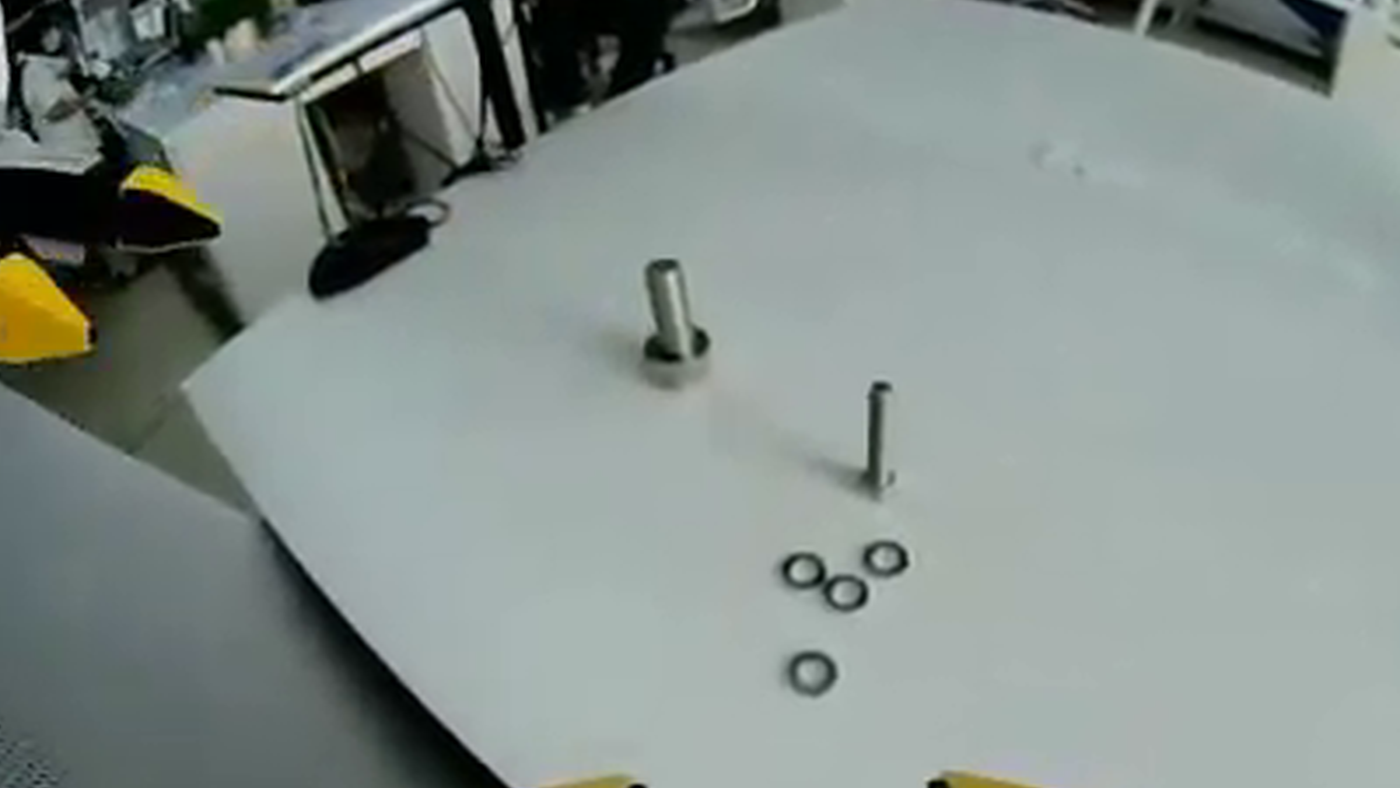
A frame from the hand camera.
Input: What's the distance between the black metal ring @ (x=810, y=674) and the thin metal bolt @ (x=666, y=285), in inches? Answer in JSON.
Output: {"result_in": 7.6}
